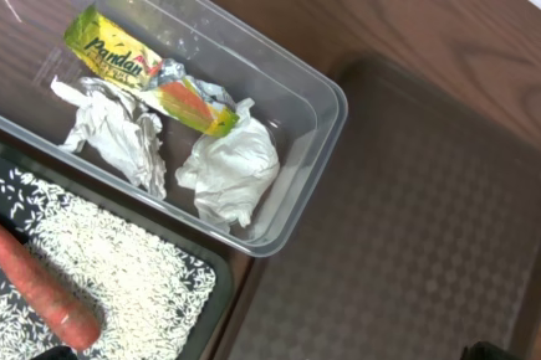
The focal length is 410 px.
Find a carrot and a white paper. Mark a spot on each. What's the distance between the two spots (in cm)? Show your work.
Carrot: at (61, 310), depth ≈ 29.2 cm
White paper: at (117, 124), depth ≈ 29.4 cm
Difference in the image plane ≈ 14.2 cm
Depth difference = 29.4 - 29.2 = 0.2 cm
Straight-line distance = √(difference in the image plane² + depth difference²) = √(14.2² + 0.2²) = 14.2 cm
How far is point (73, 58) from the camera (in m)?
0.33
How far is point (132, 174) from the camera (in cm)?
30.8
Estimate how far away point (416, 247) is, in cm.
39.7
